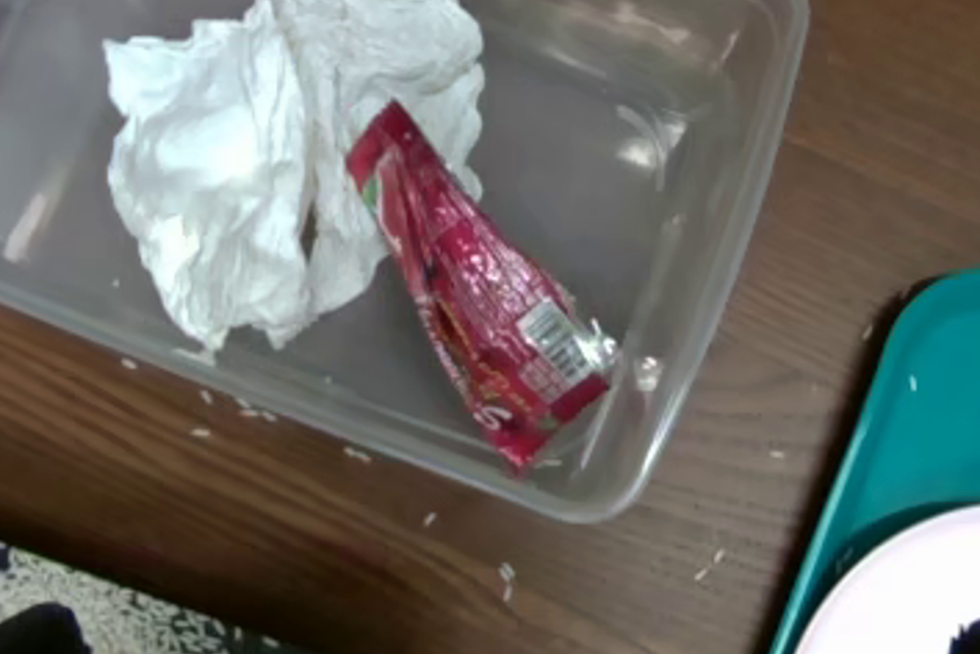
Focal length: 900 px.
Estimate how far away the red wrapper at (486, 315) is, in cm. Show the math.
True size: about 13.1 cm
Edge pixels: (350, 152), (572, 418)
Apparent size = sqrt((572 - 350)^2 + (418 - 152)^2) = 346 px
Depth = focal length * true size / apparent size = 900 * 13.1 / 346 = 34.1 cm
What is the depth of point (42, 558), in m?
0.35
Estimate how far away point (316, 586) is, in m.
0.35
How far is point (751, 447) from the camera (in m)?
0.36
